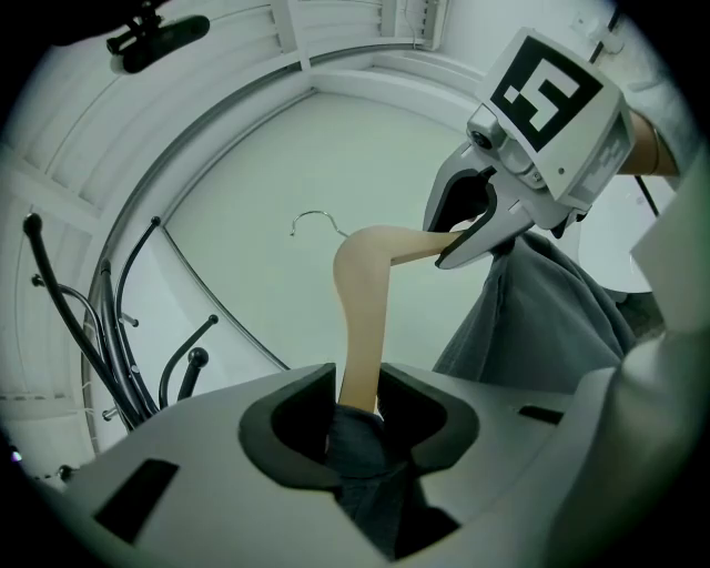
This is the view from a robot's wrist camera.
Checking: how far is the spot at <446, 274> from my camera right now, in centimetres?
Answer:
58.7 centimetres
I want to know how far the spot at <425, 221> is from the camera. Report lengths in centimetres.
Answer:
17.4 centimetres
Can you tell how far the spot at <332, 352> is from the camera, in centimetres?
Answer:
52.7 centimetres
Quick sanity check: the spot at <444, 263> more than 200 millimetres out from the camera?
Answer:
No
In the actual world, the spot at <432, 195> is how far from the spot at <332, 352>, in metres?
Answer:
0.515 metres
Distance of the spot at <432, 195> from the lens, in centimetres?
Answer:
16.3 centimetres
